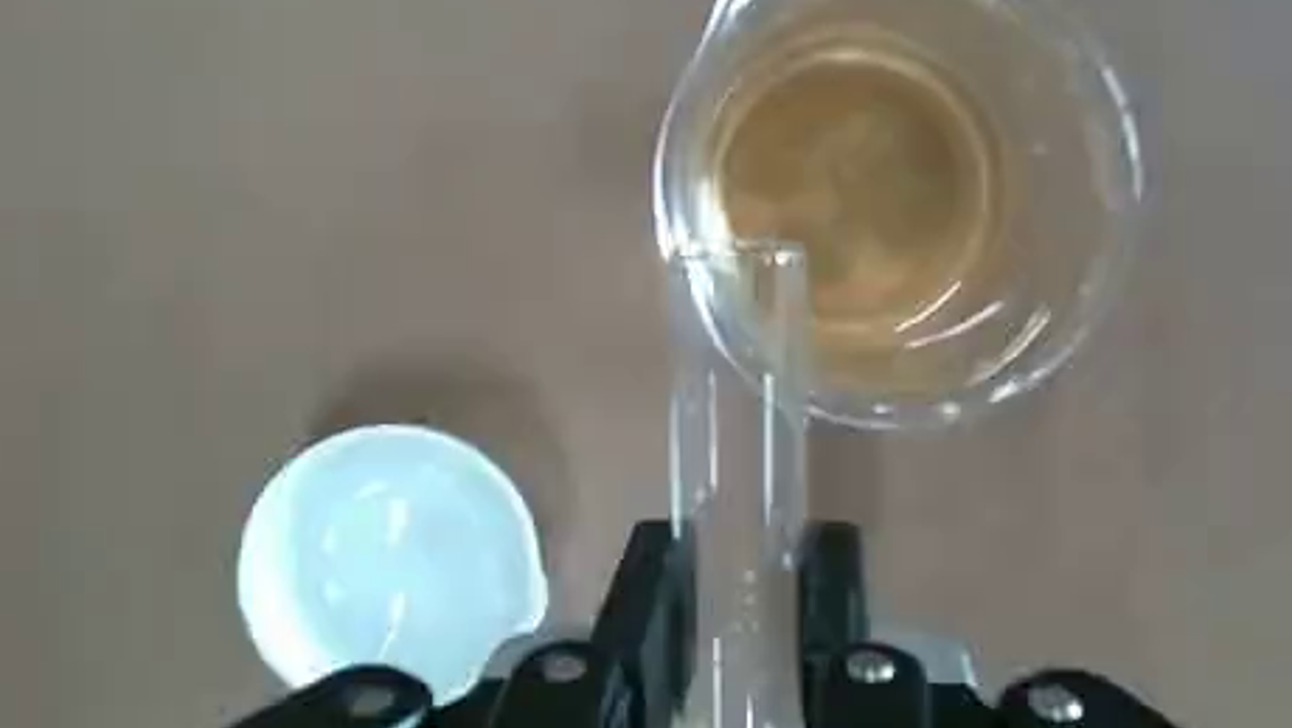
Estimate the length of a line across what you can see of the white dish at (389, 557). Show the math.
Actual span ~ 6.8 cm
Edges: (241, 547), (543, 570)
Apparent span = sqrt((543 - 241)**2 + (570 - 547)**2) = 303 px
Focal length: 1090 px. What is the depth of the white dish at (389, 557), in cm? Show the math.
Depth = focal length * actual span / apparent span = 1090 * 6.8 / 303 = 24.5 cm
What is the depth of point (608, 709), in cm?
10.5
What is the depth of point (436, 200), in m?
0.264
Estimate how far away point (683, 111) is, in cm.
25.8
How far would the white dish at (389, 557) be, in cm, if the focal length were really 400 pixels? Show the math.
Depth = focal length * actual span / apparent span = 400 * 6.8 / 303 = 9.0 cm
